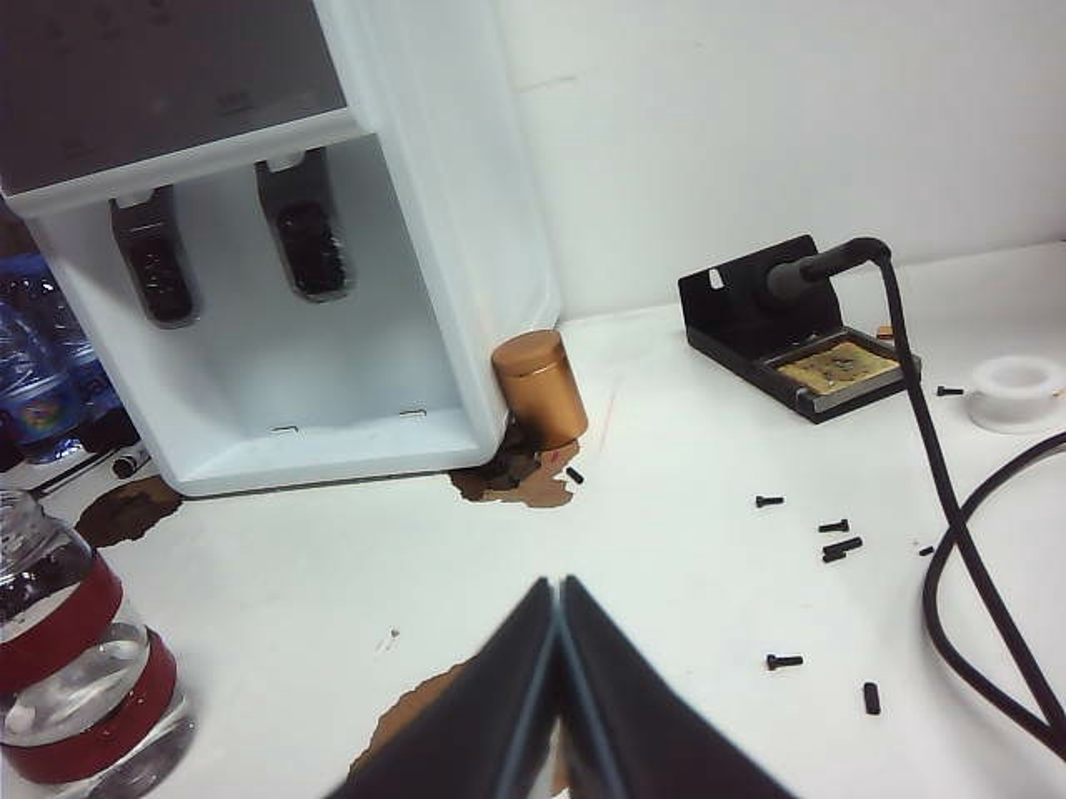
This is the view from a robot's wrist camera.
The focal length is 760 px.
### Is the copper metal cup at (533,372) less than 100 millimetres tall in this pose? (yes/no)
Yes.

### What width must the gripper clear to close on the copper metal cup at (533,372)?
45 millimetres.

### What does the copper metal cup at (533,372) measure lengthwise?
76 millimetres.

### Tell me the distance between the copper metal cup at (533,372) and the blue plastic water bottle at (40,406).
483 millimetres.

